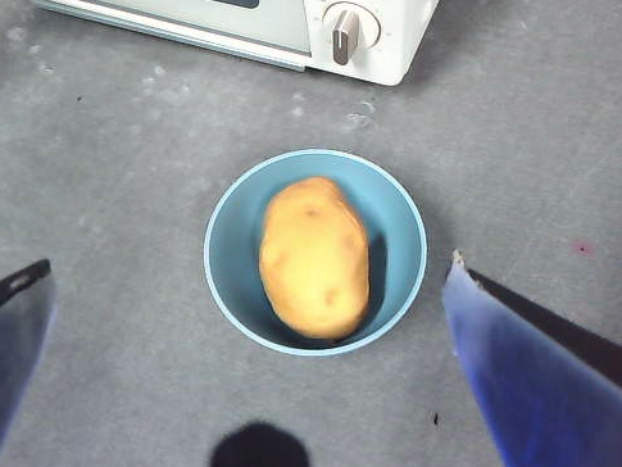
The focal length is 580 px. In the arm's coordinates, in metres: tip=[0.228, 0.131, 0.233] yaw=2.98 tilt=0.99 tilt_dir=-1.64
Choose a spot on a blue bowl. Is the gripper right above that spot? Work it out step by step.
Blue bowl: pixel (228, 280)
Going straight down, the gripper lands at: (304, 446)
Gap right in the image ≈ -0.037 m
Gap up in the image ≈ 0.079 m
Image right, in the arm's axes = (cos(yaw), sin(yaw)) = (cos(2.98), sin(2.98)) = (-0.987, 0.161)
Image up, in the arm's axes = (-sin(yaw), cos(yaw)) = (-0.161, -0.987)
Move = gap right * image right + gap up * image up = -0.037 * (-0.987, 0.161) + 0.079 * (-0.161, -0.987) = (0.024, -0.084) m
New position = tip + move = (0.228, 0.131) + (0.024, -0.084) = (0.252, 0.047) m
Length of the move = sqrt(0.024^2 + (-0.084)^2) = 0.087 m
Lined up (within 0.02 m)? 0.087 >= 0.02, so no
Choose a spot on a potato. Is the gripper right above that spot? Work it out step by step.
Potato: pixel (313, 258)
Going straight down, the gripper lands at: (304, 446)
Gap right in the image ≈ 0.012 m
Gap up in the image ≈ 0.080 m
Image right, in the arm's axes = (cos(yaw), sin(yaw)) = (cos(2.98), sin(2.98)) = (-0.987, 0.161)
Image up, in the arm's axes = (-sin(yaw), cos(yaw)) = (-0.161, -0.987)
Move = gap right * image right + gap up * image up = 0.012 * (-0.987, 0.161) + 0.080 * (-0.161, -0.987) = (-0.025, -0.077) m
New position = tip + move = (0.228, 0.131) + (-0.025, -0.077) = (0.203, 0.054) m
Length of the move = sqrt((-0.025)^2 + (-0.077)^2) = 0.081 m
Lined up (within 0.02 m)? 0.081 >= 0.02, so no
